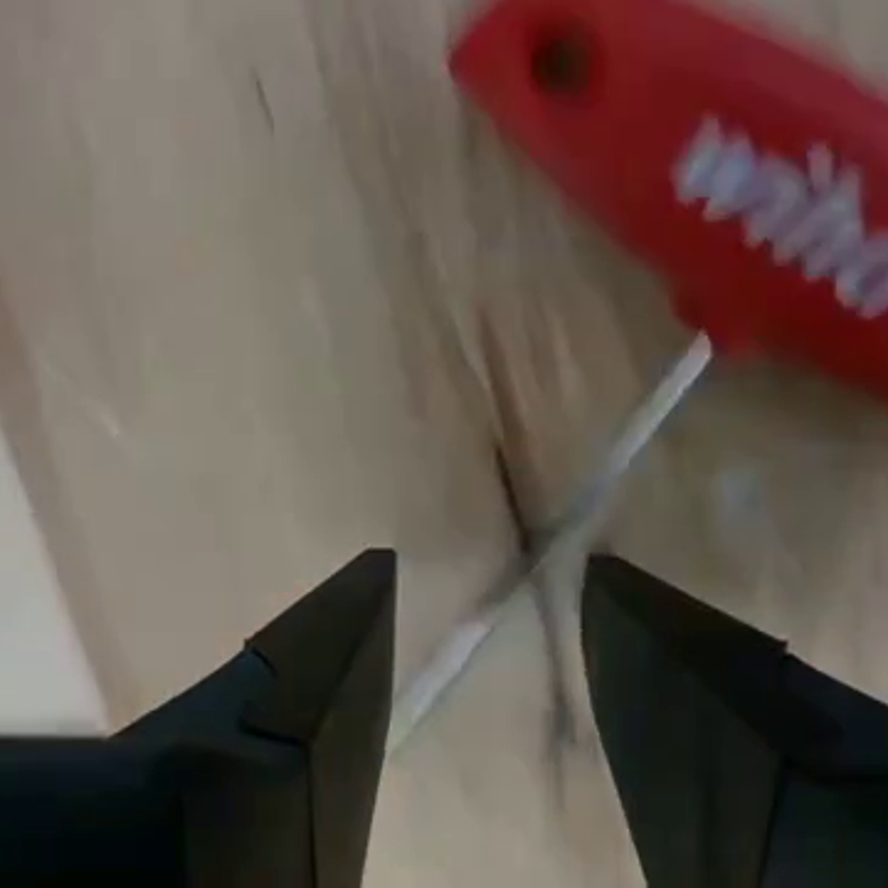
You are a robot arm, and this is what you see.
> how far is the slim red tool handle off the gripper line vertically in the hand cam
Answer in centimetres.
Moving 4.7 cm up aligns it.
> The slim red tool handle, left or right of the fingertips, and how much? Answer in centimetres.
Estimate: 3.2 cm right.
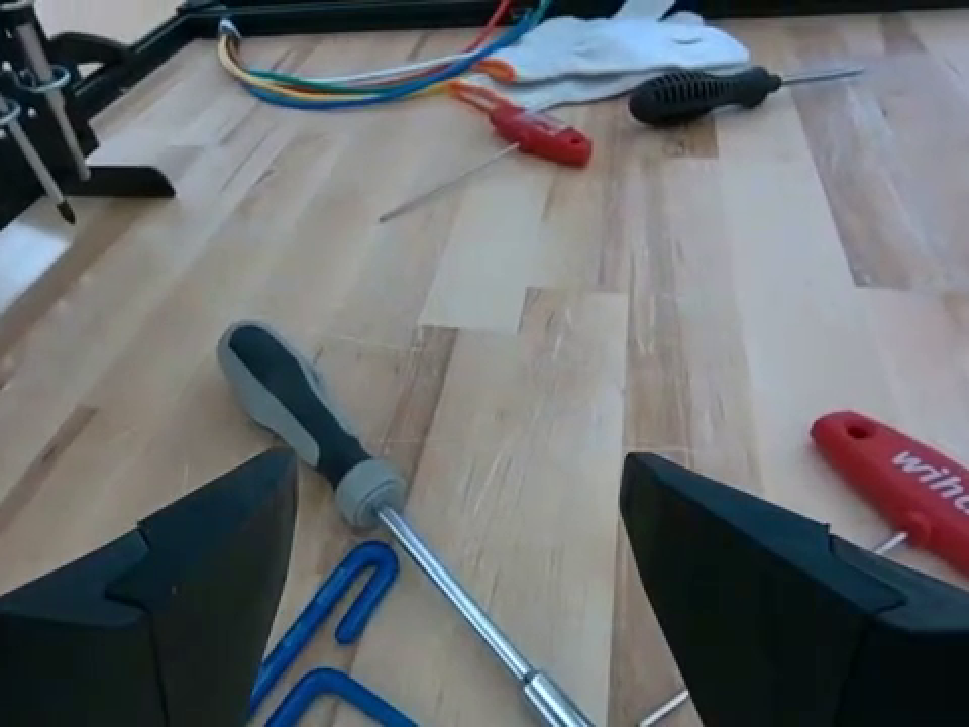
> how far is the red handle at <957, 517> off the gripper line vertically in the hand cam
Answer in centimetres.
Moving 4.8 cm down aligns it.
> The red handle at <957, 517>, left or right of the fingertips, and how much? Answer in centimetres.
Estimate: 15.0 cm right.
